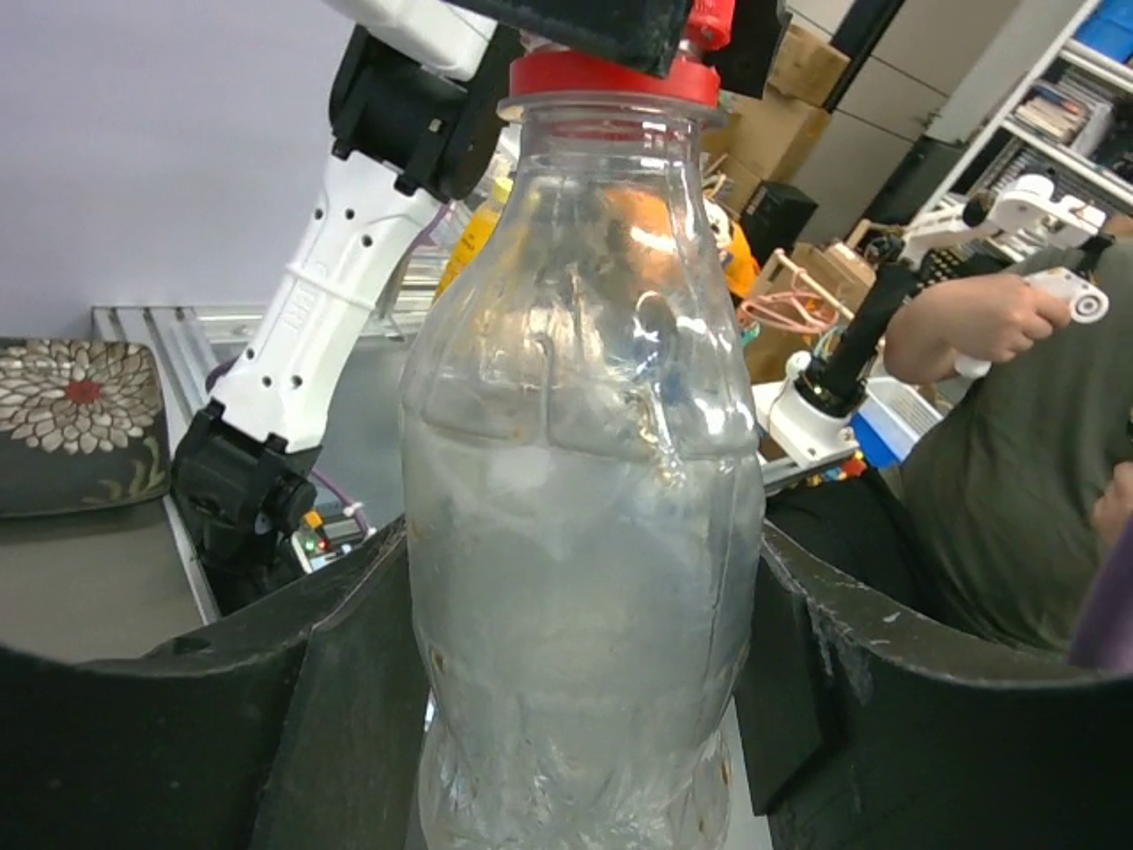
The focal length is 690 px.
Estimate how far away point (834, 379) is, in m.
0.992
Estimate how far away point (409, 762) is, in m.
0.111
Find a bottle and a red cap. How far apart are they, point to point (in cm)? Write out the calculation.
Bottle: pixel (585, 482), depth ≈ 9.0 cm
Red cap: pixel (544, 71), depth ≈ 9.5 cm
Offset across the image ≈ 5.7 cm
Depth offset = 9.5 - 9.0 = 0.5 cm
Total distance = sqrt(offset across the image^2 + depth offset^2) = sqrt(5.7^2 + 0.5^2) = 5.7 cm
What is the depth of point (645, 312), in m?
0.094
